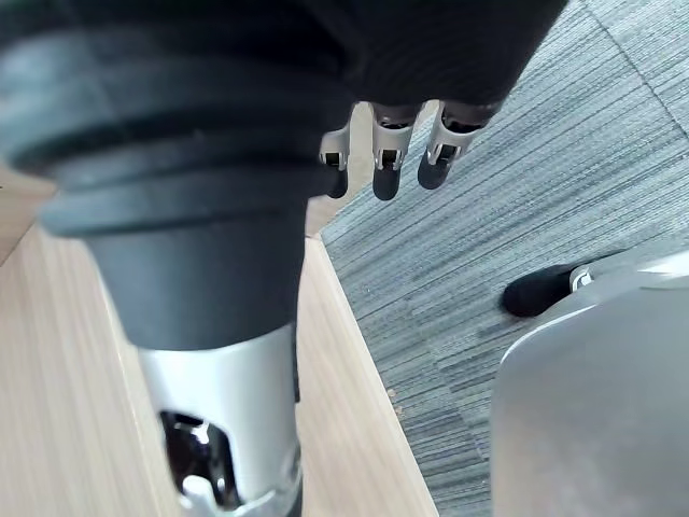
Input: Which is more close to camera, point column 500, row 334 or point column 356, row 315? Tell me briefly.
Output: Point column 500, row 334, by the look of it.
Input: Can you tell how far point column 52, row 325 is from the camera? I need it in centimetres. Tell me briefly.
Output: Roughly 36.1 cm from the viewpoint.
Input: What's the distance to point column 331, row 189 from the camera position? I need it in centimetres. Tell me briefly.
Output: Roughly 7.0 cm.
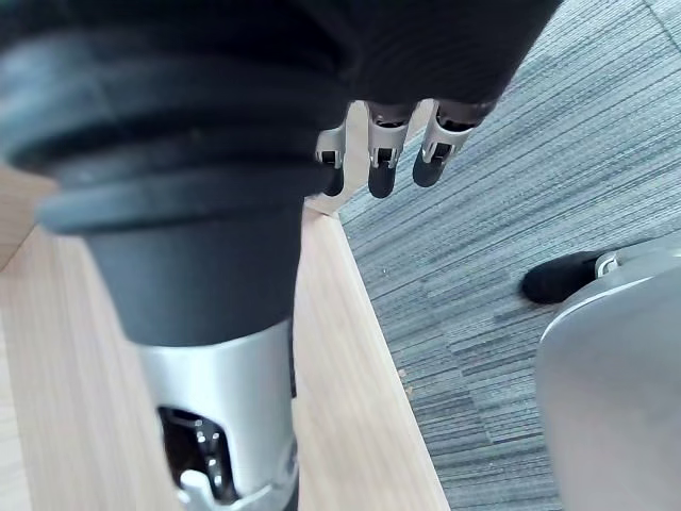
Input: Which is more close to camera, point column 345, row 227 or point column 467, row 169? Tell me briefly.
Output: Point column 467, row 169, by the look of it.
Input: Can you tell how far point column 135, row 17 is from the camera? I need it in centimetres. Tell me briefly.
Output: Roughly 4.4 cm from the viewpoint.
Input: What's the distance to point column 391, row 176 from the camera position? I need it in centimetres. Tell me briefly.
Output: Roughly 19.8 cm.
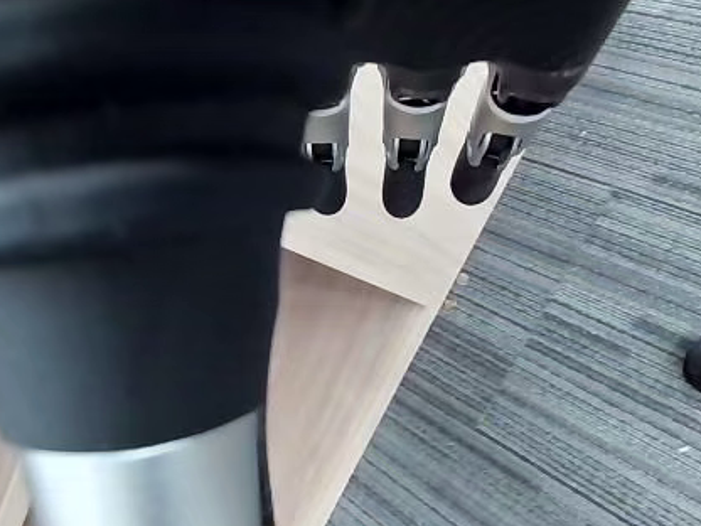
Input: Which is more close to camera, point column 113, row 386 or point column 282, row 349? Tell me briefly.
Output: Point column 113, row 386, by the look of it.
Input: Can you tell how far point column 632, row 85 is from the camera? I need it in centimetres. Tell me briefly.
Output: Roughly 61.0 cm from the viewpoint.
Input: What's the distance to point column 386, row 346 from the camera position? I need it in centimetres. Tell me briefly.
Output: Roughly 62.4 cm.
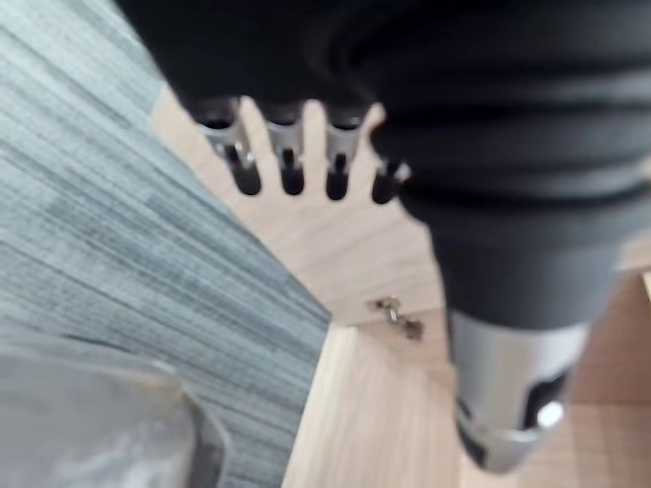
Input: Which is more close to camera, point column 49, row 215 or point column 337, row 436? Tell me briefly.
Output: Point column 49, row 215, by the look of it.
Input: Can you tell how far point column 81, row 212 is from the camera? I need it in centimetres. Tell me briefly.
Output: Roughly 38.0 cm from the viewpoint.
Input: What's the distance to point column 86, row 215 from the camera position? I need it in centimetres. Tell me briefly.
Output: Roughly 38.2 cm.
